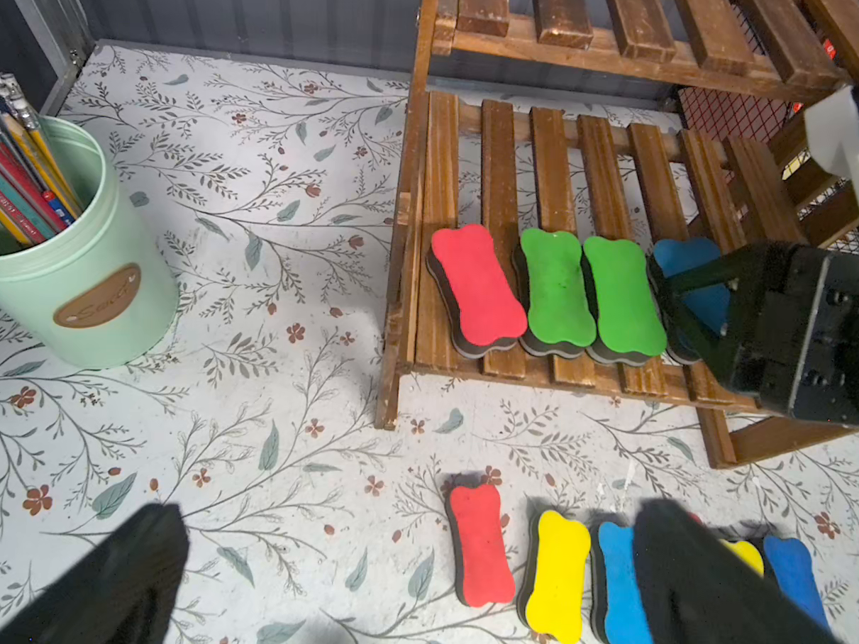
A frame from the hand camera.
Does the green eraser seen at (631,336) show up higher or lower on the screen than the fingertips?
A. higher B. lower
A.
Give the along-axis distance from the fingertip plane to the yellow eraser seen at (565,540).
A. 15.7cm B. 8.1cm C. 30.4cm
A.
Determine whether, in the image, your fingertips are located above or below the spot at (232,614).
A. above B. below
A.
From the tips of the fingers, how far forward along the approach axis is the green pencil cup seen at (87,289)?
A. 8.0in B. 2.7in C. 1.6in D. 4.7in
A.
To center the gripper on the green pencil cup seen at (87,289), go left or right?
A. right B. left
B.
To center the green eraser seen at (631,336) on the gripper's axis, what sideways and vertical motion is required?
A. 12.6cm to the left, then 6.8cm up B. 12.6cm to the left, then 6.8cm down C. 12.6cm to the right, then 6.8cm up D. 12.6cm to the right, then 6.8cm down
D.
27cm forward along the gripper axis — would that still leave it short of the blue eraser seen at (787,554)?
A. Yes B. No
B.
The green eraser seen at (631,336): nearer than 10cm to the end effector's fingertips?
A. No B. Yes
A.
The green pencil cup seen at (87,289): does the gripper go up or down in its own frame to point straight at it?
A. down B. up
A.
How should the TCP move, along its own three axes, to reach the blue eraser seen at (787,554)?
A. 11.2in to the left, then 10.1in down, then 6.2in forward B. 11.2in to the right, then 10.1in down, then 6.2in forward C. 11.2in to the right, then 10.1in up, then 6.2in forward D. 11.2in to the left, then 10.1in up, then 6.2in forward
B.
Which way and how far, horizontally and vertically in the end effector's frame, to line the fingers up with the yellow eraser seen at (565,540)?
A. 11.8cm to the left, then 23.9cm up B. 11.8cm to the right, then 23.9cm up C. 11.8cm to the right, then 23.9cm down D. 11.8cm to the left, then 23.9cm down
C.
